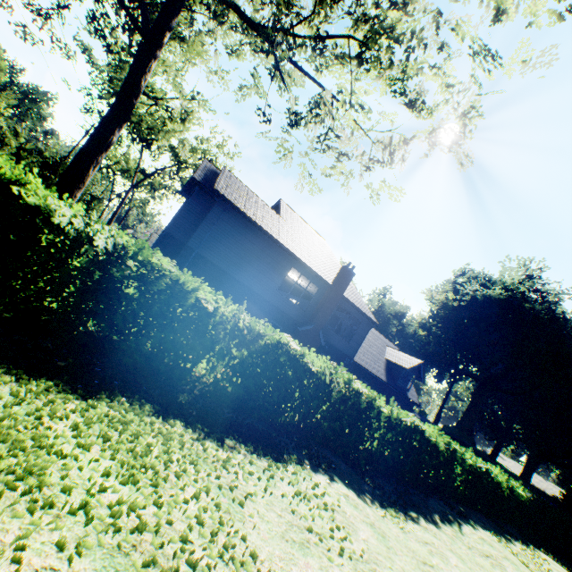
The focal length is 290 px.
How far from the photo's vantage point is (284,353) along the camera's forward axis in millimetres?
7918

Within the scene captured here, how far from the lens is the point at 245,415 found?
7.80m

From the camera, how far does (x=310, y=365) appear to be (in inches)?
327

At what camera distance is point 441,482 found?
13.0 m

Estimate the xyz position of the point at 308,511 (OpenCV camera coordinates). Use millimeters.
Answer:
(407, 4025, 5102)

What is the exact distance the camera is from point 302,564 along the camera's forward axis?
380 cm

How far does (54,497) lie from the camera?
273 cm

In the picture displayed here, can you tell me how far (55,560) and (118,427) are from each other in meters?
1.94

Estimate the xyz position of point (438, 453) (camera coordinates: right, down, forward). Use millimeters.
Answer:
(6677, 7343, 12531)

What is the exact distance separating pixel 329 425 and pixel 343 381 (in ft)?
4.90

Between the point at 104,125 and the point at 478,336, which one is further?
the point at 478,336

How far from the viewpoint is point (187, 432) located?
5.20m

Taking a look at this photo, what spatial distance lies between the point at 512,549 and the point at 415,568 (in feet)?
35.7

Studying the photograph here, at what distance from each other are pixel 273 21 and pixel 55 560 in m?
8.34

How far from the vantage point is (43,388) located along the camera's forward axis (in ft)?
13.0

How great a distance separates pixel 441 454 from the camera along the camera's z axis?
12852mm

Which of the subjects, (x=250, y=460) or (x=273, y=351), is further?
(x=273, y=351)

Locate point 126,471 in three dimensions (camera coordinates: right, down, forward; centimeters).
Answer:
(-197, 229, 353)

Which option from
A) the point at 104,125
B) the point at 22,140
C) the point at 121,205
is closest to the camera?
the point at 104,125

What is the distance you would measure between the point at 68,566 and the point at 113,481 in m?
1.04

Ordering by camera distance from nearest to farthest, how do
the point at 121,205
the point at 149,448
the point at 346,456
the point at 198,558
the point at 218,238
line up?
the point at 198,558, the point at 149,448, the point at 346,456, the point at 218,238, the point at 121,205

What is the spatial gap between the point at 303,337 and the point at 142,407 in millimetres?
15130

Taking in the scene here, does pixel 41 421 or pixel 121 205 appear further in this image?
pixel 121 205
